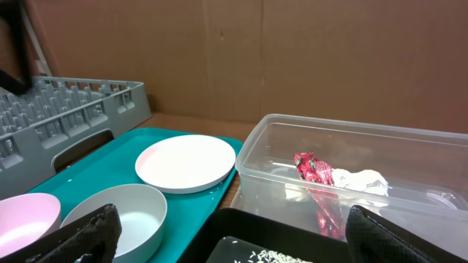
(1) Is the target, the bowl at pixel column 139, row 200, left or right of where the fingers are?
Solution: Left
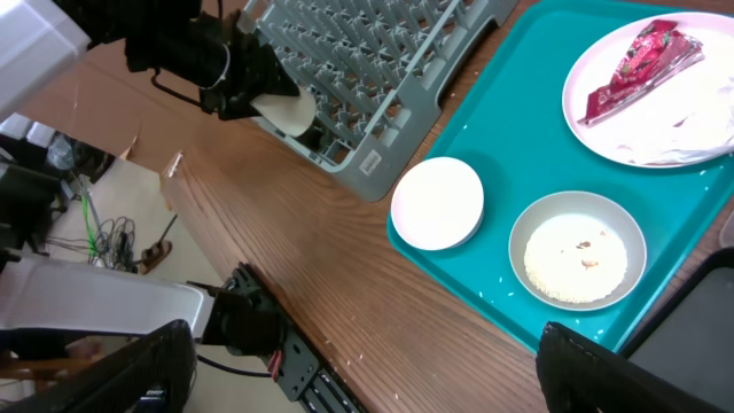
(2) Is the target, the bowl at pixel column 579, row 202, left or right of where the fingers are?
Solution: Right
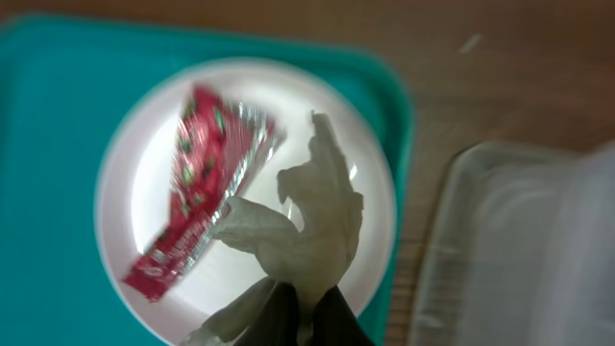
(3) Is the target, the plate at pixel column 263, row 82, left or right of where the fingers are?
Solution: Left
